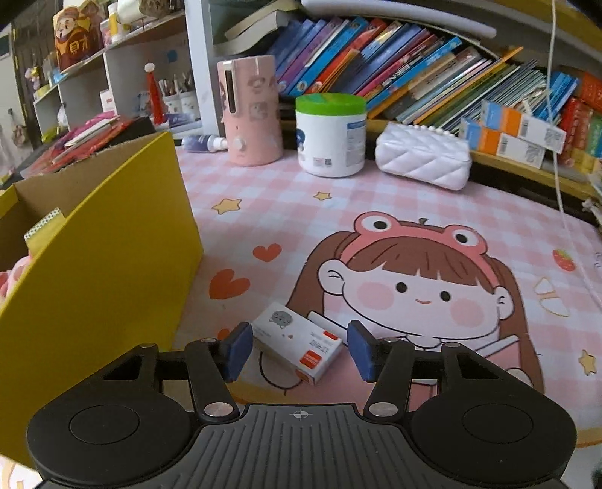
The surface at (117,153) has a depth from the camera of 17.8 cm.
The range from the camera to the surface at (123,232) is 13.0 cm.
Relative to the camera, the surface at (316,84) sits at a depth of 43.1 cm.
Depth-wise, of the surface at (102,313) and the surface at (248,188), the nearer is the surface at (102,313).
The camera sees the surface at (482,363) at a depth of 7.5 cm.
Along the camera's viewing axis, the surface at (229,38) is 38.8 cm out.
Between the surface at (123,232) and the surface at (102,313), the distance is 4.6 cm.
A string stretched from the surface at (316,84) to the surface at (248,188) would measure 25.7 cm.
